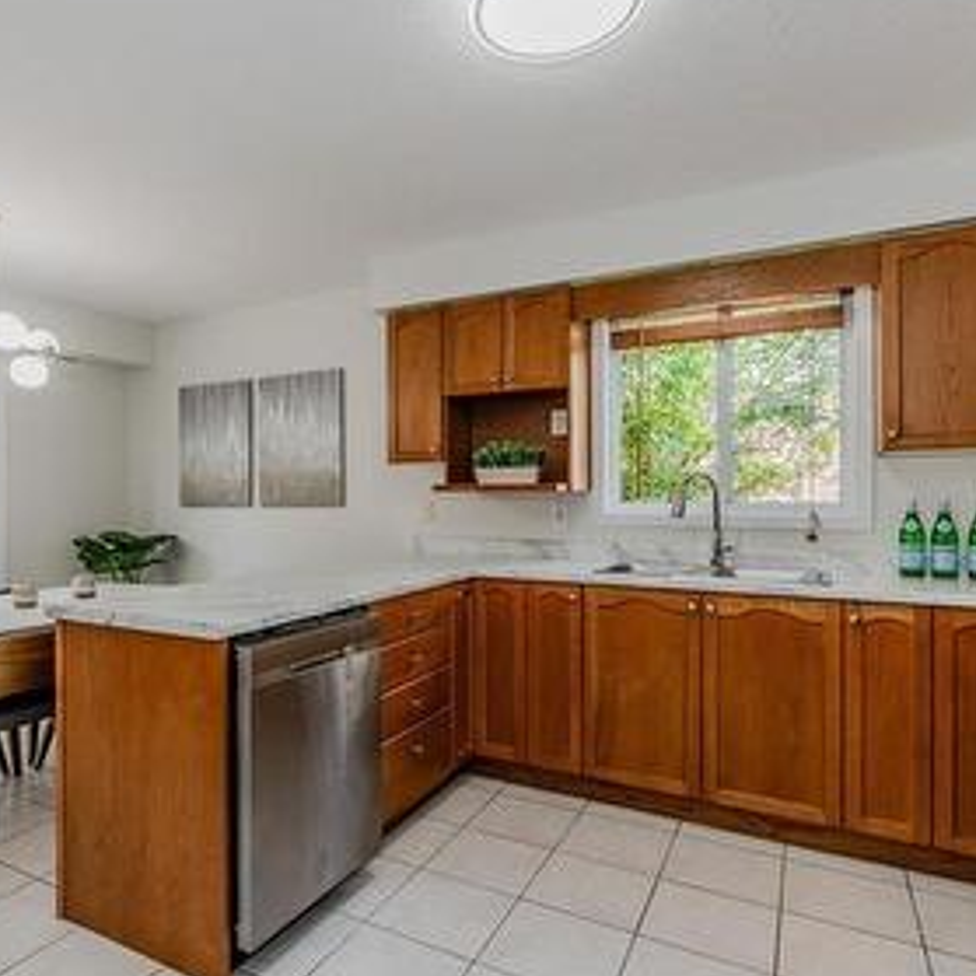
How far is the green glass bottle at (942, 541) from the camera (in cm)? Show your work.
Opposite edges: (944, 502), (944, 580)
Actual size: about 27.7 cm
Size in pixels = 580 - 502 = 78 px
Focal length: about 730 px
Distance = focal length * actual size / size in pixels = 730 * 27.7 / 78 = 259.2 cm
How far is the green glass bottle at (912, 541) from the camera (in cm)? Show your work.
Opposite edges: (912, 503), (912, 578)
Actual size: about 27.6 cm
Size in pixels = 578 - 503 = 75 px
Distance = focal length * actual size / size in pixels = 730 * 27.6 / 75 = 268.6 cm
